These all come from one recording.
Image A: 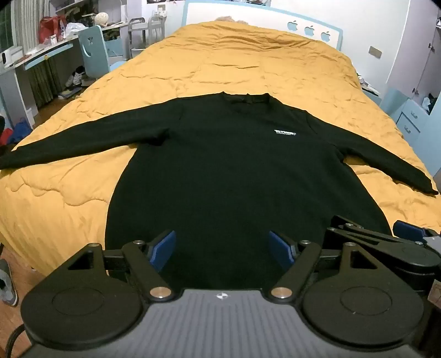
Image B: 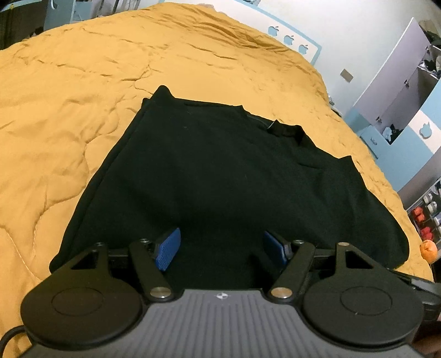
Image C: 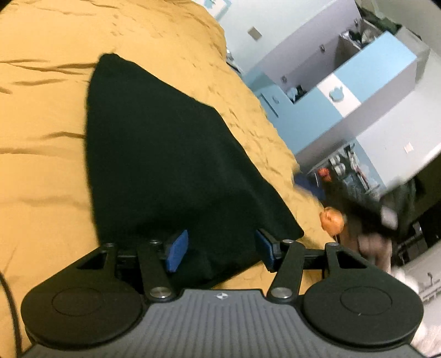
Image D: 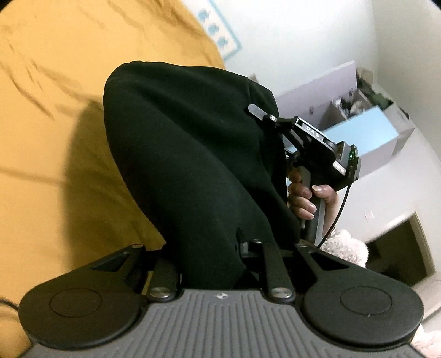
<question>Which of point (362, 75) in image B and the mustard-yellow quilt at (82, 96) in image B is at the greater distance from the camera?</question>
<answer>point (362, 75) in image B</answer>
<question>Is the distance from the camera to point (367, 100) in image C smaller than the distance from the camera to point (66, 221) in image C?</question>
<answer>no</answer>
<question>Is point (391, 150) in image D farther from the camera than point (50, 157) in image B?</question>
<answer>yes</answer>
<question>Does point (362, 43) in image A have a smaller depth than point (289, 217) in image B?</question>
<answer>no</answer>
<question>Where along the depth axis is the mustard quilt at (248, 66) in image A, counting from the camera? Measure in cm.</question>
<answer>105.3 centimetres</answer>
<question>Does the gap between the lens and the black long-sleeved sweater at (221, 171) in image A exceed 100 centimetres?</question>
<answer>no</answer>
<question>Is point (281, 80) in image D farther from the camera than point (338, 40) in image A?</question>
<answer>yes</answer>
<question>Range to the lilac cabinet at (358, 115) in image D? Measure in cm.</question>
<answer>170.4 centimetres</answer>
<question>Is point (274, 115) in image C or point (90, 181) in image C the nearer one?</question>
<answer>point (90, 181) in image C</answer>
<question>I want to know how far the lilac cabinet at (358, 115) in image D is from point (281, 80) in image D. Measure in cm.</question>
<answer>90.3 centimetres</answer>
